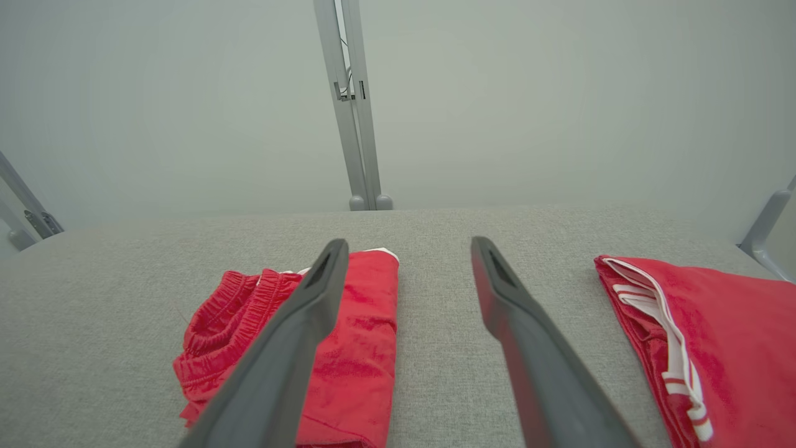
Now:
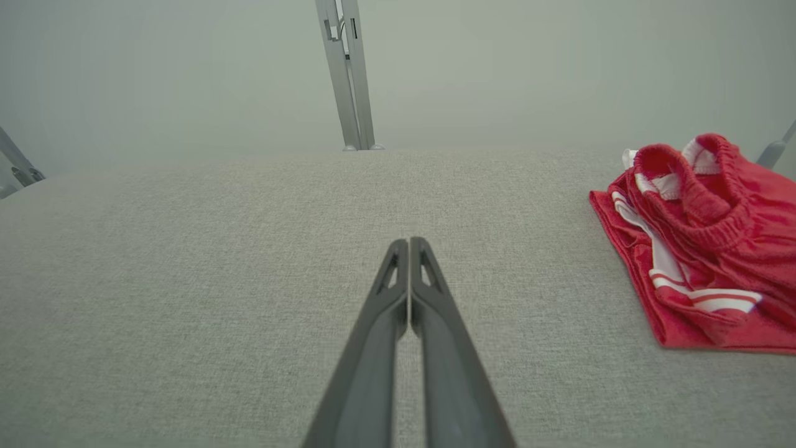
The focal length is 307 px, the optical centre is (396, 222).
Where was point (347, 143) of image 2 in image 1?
[354, 193]
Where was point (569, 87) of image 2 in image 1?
[571, 142]
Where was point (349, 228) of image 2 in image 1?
hidden
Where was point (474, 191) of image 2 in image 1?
hidden
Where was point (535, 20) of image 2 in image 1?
[536, 82]
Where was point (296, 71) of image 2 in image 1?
[306, 128]
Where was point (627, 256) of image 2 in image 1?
[642, 351]
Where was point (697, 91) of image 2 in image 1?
[699, 145]
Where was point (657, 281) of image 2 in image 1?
[669, 386]
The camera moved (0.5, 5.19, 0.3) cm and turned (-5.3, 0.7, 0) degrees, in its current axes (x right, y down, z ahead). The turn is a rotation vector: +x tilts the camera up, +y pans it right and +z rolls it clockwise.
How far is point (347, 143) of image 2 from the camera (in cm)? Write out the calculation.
Same point in image 1: (354, 193)
Lens distortion: small
Corrected for the turn = (354, 193) rotated by (5.3, -0.7, 0) degrees = (350, 164)
Parallax in y = 164 - 143 = 21 px
Pixels from centre = 164 - 222 = -58 px
Depth = (focal length * move down - pixels from centre * move ahead) / parallax = (307 * 5.19 - (-58) * 0.3) / 21 = (1593.33 - (-17.4)) / 21 = 1610.73 / 21 = 76.7 cm
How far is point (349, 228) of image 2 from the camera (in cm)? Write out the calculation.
Same point in image 1: hidden, so can't triangulate
Depth ~ 29.4 cm
